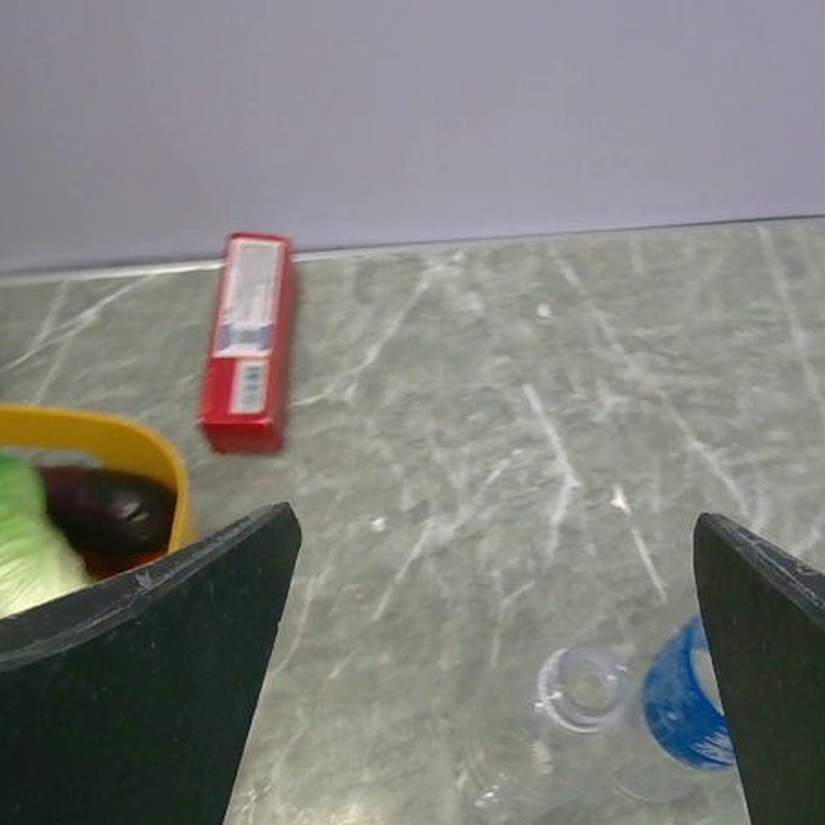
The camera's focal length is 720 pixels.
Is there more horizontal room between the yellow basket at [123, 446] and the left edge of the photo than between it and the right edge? No
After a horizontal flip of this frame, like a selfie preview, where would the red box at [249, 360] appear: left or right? Right
